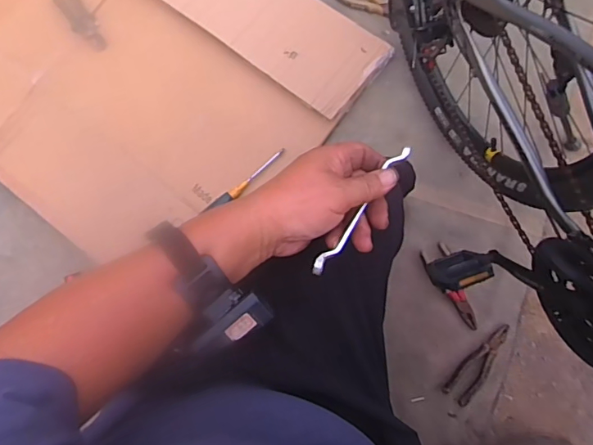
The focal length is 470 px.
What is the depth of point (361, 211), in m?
0.405
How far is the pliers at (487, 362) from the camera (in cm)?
87.0
